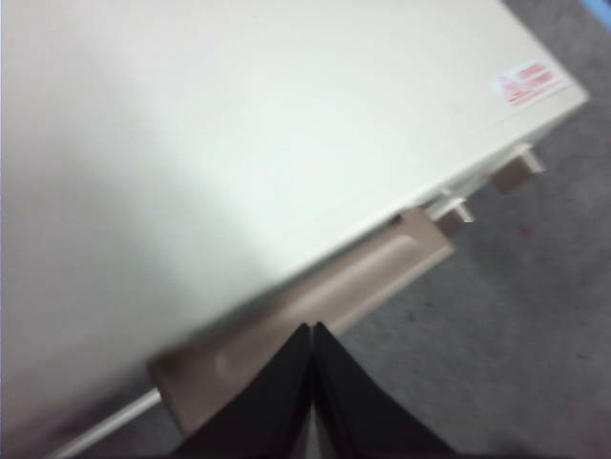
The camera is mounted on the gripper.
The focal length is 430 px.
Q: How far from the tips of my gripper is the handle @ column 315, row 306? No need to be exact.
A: 2in
